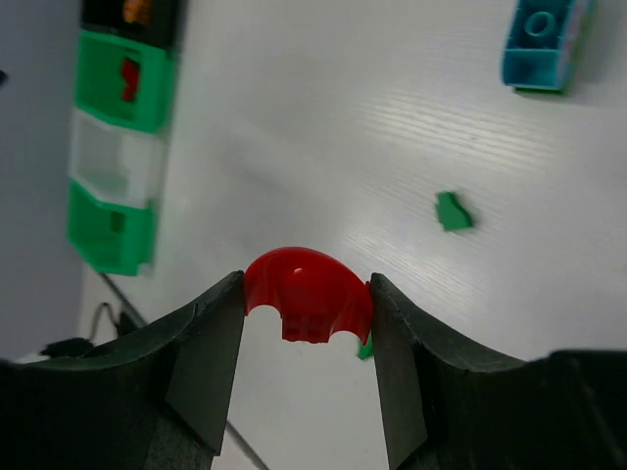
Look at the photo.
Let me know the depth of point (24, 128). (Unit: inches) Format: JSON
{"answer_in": 26.8}
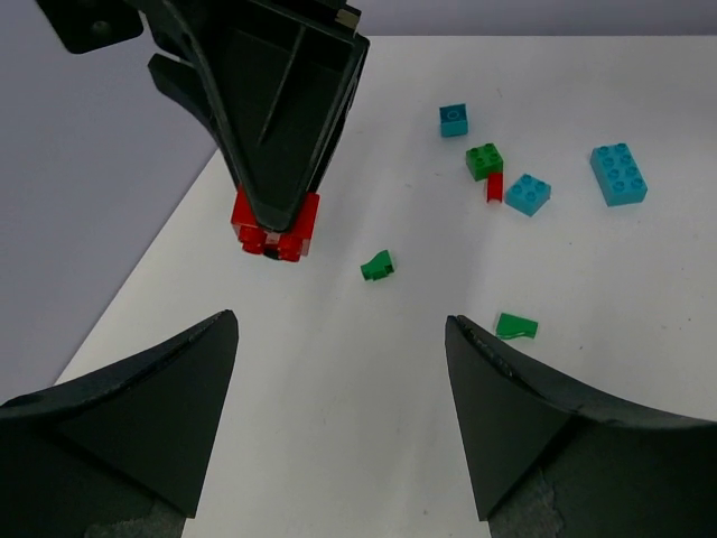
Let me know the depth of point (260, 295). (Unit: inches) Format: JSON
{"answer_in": 18.6}
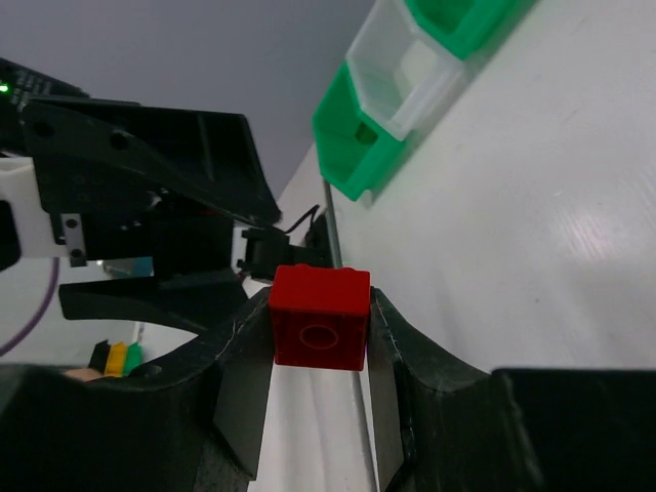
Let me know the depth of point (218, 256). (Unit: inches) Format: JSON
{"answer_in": 10.4}
